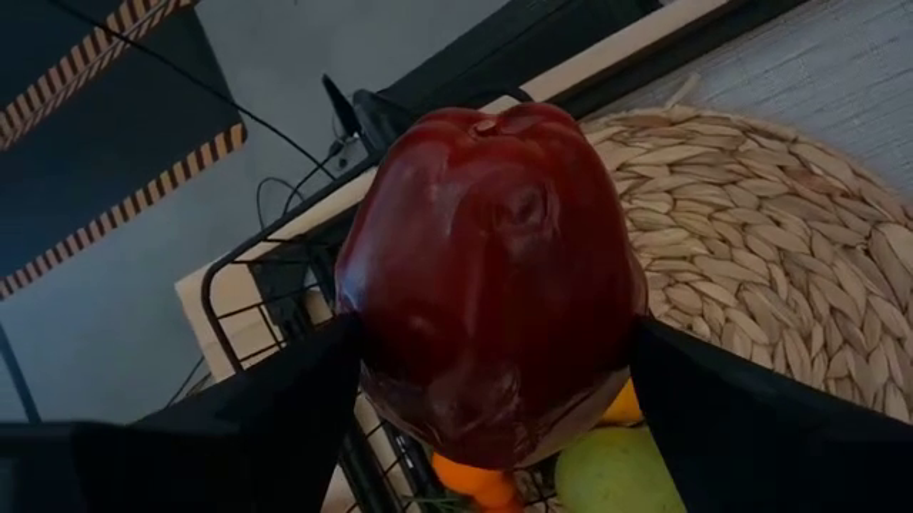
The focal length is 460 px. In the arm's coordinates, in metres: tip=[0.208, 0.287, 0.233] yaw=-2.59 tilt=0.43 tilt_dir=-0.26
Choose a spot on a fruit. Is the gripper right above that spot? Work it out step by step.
Fruit: pixel (492, 287)
Spot straight below the gripper: (502, 340)
Gap right in the picture: about 0.003 m
Gap up in the picture: about 0.015 m
Picture right, in the arm's axes = (cos(yaw), sin(yaw)) = (cos(-2.59), sin(-2.59)) = (-0.852, -0.524)
Picture up, in the arm's axes = (-sin(yaw), cos(yaw)) = (0.524, -0.852)
Move = gap right * picture right + gap up * picture up = 0.003 * (-0.852, -0.524) + 0.015 * (0.524, -0.852) = (0.005, -0.014) m
Goal = tip + move = (0.208, 0.287) + (0.005, -0.014) = (0.213, 0.273) m
Length of the move = sqrt(0.005^2 + (-0.014)^2) = 0.015 m
Lined up (within 0.02 m)? 0.015 < 0.02, so yes
